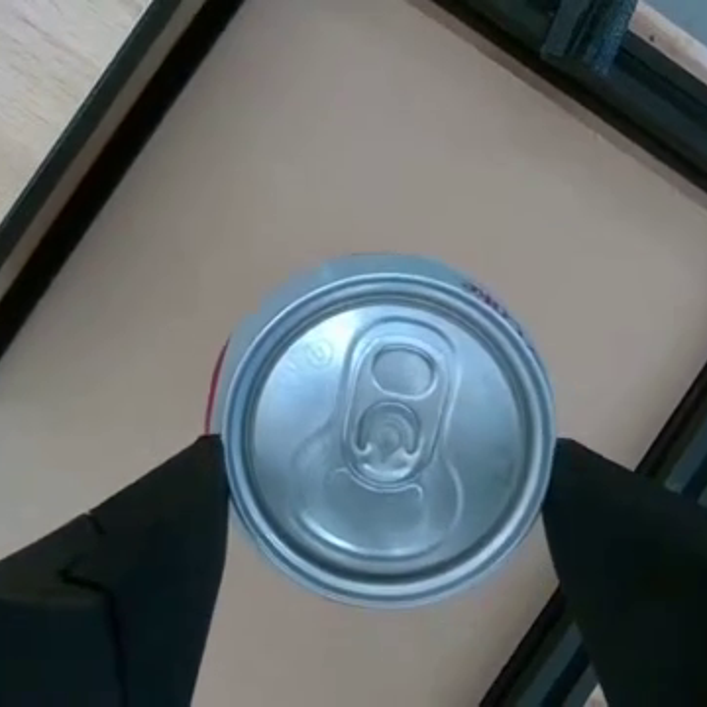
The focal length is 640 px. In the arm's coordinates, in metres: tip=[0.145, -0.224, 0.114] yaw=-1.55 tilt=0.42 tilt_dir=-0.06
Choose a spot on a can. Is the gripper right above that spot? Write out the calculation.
Can: at (383, 413)
Where the gripper would land: (389, 464)
Error right in the picture ≈ -0.002 m
Error up in the picture ≈ 0.009 m
Picture right, in the arm's axes = (cos(yaw), sin(yaw)) = (cos(-1.55), sin(-1.55)) = (0.021, -1.000)
Picture up, in the arm's axes = (-sin(yaw), cos(yaw)) = (1.000, 0.021)
Move = error right * picture right + error up * picture up = -0.002 * (0.021, -1.000) + 0.009 * (1.000, 0.021) = (0.009, 0.002) m
Target = tip + move = (0.145, -0.224) + (0.009, 0.002) = (0.154, -0.222) m
Length of the move = sqrt(0.009^2 + 0.002^2) = 0.009 m
Lined up (within 0.02 m)? 0.009 < 0.02, so yes
